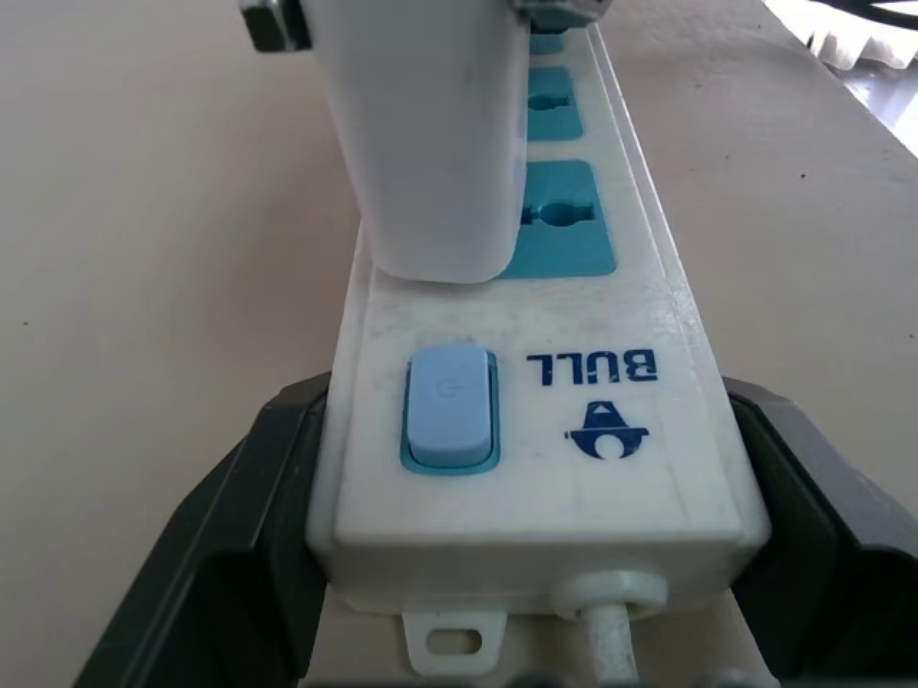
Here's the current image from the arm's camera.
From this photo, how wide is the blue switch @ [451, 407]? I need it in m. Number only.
0.011
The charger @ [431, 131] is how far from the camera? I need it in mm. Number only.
67
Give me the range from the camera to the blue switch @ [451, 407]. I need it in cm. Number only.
7.4
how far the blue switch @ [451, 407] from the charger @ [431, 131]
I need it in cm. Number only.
3.5
